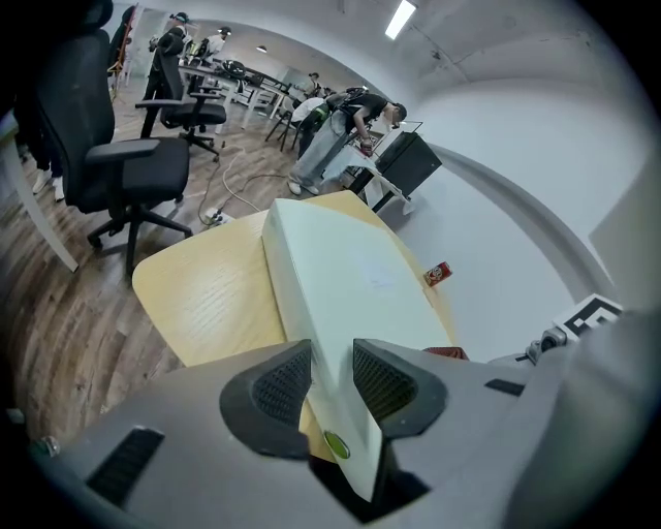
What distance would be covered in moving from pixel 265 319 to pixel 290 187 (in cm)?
179.9

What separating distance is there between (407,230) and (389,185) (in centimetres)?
56.4

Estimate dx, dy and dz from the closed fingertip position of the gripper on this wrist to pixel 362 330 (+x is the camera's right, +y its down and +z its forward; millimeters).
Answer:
(20, 7, 22)

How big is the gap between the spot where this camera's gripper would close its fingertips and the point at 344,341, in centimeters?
2.6

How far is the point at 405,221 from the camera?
5.533 ft

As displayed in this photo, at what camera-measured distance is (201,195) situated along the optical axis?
938mm

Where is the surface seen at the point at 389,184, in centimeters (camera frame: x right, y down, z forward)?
(52.7, -70.4, 126.6)

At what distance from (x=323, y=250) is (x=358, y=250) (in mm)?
41

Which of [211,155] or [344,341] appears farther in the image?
[211,155]

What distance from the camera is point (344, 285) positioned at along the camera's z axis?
0.479 ft

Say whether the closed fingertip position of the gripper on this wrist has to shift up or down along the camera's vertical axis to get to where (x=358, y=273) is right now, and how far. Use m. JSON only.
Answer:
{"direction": "up", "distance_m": 0.043}

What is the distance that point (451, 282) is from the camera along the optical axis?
961 mm

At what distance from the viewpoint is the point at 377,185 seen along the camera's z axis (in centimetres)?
285.5

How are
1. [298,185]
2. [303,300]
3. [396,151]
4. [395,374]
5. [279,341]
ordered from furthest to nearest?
[298,185]
[396,151]
[279,341]
[303,300]
[395,374]

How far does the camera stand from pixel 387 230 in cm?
53.6

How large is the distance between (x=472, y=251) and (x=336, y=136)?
5.044 feet

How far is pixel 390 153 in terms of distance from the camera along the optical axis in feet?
4.14

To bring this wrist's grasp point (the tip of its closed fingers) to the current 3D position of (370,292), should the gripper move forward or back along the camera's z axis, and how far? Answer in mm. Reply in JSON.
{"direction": "forward", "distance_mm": 38}

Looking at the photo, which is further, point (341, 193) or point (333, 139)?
point (333, 139)

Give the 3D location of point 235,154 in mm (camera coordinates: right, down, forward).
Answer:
(-1106, -1267, 1441)

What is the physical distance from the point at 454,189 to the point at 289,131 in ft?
10.86

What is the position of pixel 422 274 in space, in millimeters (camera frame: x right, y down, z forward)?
(331, 41, 515)

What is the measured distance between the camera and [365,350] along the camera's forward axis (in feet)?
0.29

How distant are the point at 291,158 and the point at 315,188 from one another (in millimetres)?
857

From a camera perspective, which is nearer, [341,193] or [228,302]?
[228,302]

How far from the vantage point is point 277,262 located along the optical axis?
0.524ft

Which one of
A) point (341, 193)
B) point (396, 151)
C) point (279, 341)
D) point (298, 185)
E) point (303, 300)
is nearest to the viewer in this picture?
point (303, 300)
